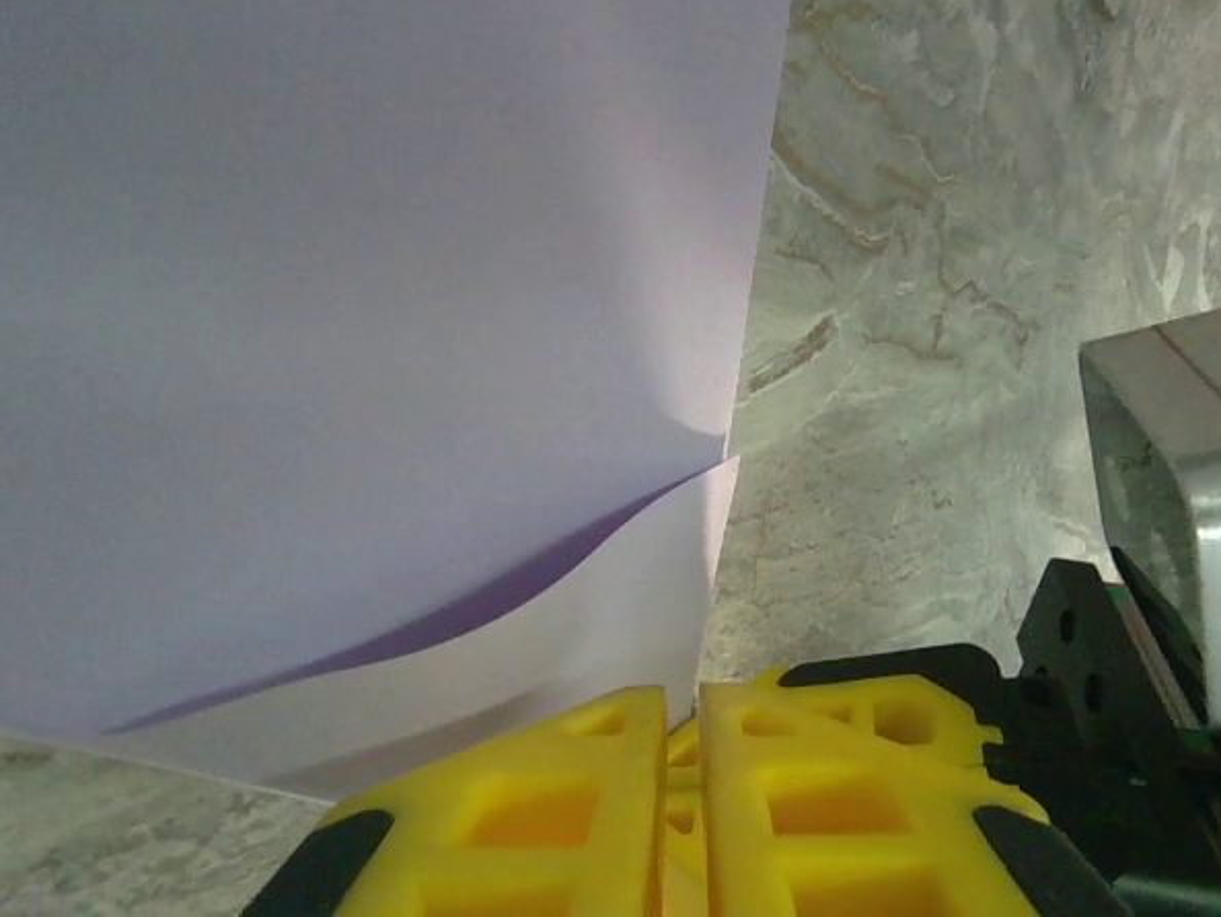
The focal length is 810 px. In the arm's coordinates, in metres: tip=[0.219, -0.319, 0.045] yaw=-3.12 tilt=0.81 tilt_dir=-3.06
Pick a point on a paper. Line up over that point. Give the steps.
Paper: pixel (619, 624)
Going straight down, the gripper lands at: (517, 614)
Error right in the image ≈ 0.018 m
Error up in the image ≈ -0.011 m
Image right, in the arm's axes = (cos(yaw), sin(yaw)) = (cos(-3.12), sin(-3.12)) = (-1.000, -0.022)
Image up, in the arm's axes = (-sin(yaw), cos(yaw)) = (0.022, -1.000)
Move = error right * image right + error up * image up = 0.018 * (-1.000, -0.022) + (-0.011) * (0.022, -1.000) = (-0.018, 0.011) m
Goal = tip + move = (0.219, -0.319) + (-0.018, 0.011) = (0.201, -0.308) m
Distance to move = sqrt((-0.018)^2 + 0.011^2) = 0.021 m
Lined up before the move (within 0.02 m)? 0.021 >= 0.02, so no
